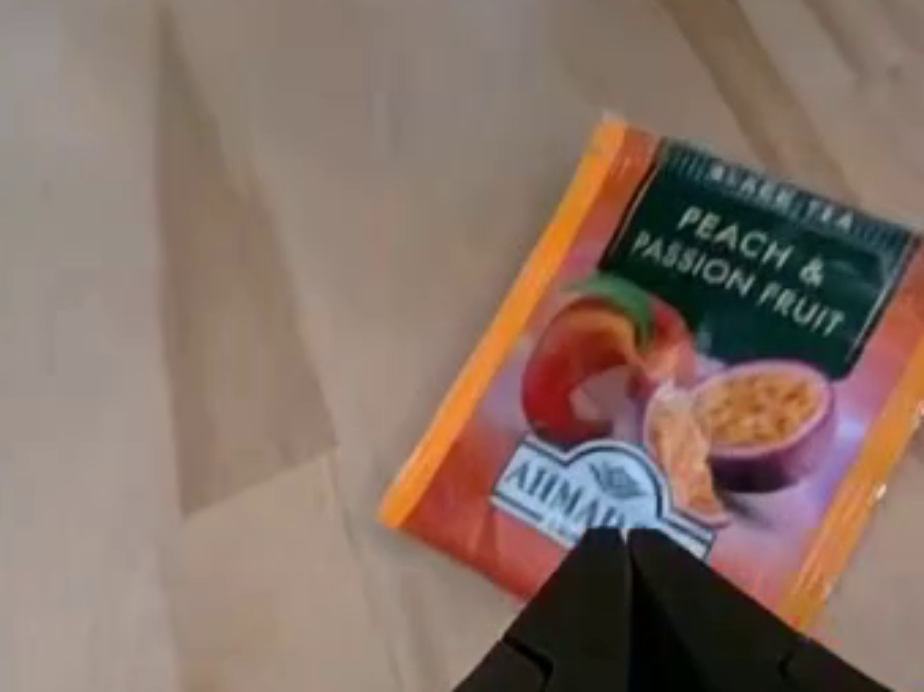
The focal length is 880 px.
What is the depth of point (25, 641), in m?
0.154
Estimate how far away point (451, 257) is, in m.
0.153
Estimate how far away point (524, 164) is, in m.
0.155
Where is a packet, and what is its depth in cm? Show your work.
Pixel: (704, 371)
Edge pixels: (509, 296), (878, 495)
Apparent size = √((878 − 509)² + (495 − 296)²) = 419 px
Real size ≈ 6.4 cm
Distance from the camera = focal length × real size ÷ apparent size = 880 × 6.4 ÷ 419 = 13.4 cm
